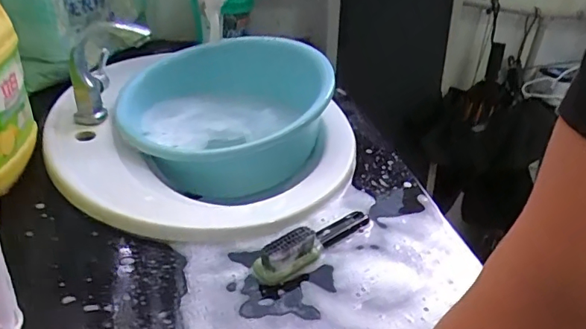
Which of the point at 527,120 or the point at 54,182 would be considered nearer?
the point at 54,182

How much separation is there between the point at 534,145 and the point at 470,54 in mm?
305

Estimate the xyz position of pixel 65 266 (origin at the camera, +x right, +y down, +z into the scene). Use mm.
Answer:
(-232, 105, 505)

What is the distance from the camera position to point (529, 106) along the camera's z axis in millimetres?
1271

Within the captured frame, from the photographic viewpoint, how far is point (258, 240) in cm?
56.5

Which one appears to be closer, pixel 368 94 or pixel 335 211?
pixel 335 211

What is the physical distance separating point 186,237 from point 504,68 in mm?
1009

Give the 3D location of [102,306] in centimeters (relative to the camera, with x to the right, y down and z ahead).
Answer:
(-18.3, 13.6, 47.4)

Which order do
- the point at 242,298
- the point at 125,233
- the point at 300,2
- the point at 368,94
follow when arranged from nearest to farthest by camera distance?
the point at 242,298
the point at 125,233
the point at 300,2
the point at 368,94

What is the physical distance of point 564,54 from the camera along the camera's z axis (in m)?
1.265

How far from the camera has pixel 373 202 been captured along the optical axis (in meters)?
0.650

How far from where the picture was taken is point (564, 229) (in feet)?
0.869

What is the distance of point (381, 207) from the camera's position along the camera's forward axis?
64.4 cm

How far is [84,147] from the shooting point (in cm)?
69.2

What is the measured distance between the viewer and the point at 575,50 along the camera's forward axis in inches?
49.71

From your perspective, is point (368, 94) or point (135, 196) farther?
point (368, 94)

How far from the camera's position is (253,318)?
1.571 ft

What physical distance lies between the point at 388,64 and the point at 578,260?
99.7 centimetres

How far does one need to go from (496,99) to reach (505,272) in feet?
3.560

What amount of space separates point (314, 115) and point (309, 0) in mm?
500

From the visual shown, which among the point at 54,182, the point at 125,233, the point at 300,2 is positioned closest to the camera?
the point at 125,233

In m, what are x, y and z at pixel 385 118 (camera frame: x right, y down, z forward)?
(0.234, -0.116, 1.246)

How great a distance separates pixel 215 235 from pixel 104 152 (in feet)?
0.784
